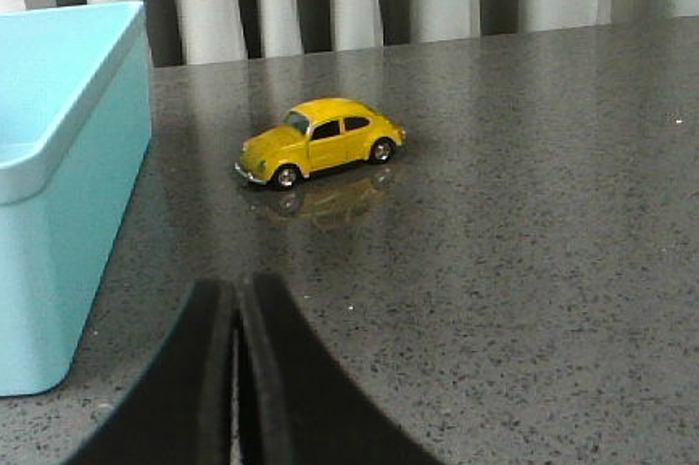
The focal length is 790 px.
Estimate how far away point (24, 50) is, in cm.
57.9
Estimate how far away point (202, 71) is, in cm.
76.4
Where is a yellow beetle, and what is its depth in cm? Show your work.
Position in the image: (322, 134)
Edge pixels: (236, 160), (390, 119)
Apparent span = √((390 - 236)² + (160 - 119)²) = 159 px
Actual span ≈ 10.3 cm
Depth = focal length × actual span / apparent span = 790 × 10.3 / 159 = 51.2 cm
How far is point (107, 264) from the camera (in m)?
0.42
